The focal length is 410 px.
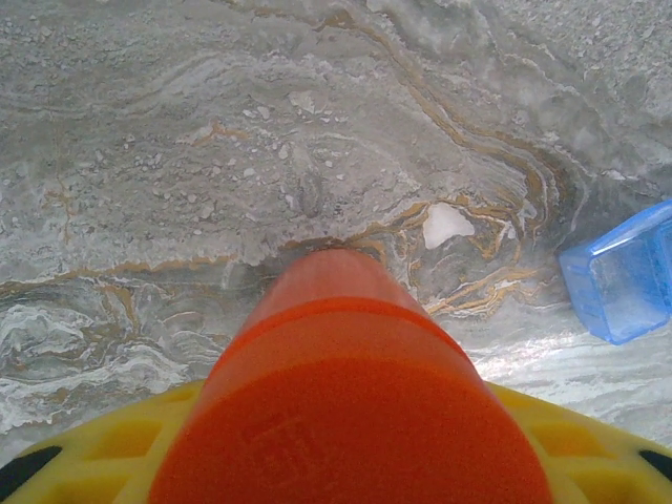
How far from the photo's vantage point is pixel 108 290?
0.17 m

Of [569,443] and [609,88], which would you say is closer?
[569,443]

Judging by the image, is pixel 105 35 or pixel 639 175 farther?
pixel 639 175

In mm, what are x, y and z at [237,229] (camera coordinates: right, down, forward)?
(-41, -9, 165)

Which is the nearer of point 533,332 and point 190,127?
point 190,127

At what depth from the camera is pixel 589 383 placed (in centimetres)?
18.6

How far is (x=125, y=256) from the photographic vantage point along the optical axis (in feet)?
0.54

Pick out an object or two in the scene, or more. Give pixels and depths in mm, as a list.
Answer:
- translucent blue pill box (625, 275): 163 mm
- orange bottle (347, 410): 55 mm

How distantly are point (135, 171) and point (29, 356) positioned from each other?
0.287 feet

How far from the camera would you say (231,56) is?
15.7 centimetres

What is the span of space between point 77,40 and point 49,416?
5.90 inches

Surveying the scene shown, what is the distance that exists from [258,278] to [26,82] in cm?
11.3

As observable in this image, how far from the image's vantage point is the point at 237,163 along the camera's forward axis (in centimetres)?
16.2

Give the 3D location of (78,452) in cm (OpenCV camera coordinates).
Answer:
(-4.2, 3.2, 6.5)

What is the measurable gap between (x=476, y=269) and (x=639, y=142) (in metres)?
0.09

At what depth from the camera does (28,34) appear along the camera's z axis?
0.15m

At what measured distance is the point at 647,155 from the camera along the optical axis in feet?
0.57

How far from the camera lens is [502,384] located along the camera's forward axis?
182mm
